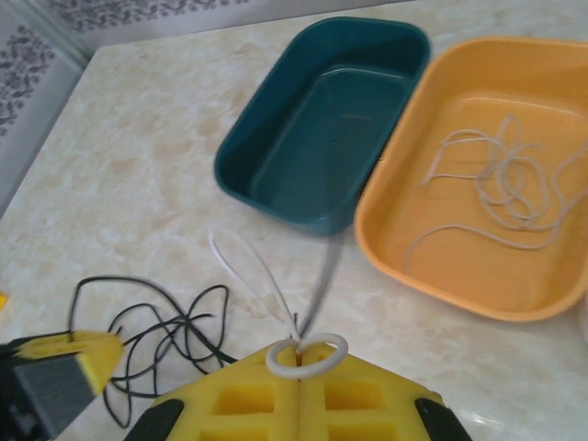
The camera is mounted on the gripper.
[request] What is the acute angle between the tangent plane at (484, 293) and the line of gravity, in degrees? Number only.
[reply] 90
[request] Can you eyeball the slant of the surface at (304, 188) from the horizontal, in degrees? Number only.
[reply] 0
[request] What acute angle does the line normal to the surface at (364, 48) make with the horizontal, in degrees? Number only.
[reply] 9
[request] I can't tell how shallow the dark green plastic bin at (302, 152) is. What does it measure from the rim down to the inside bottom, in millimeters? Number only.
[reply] 64
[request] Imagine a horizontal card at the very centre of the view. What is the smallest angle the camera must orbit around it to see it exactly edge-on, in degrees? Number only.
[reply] 58
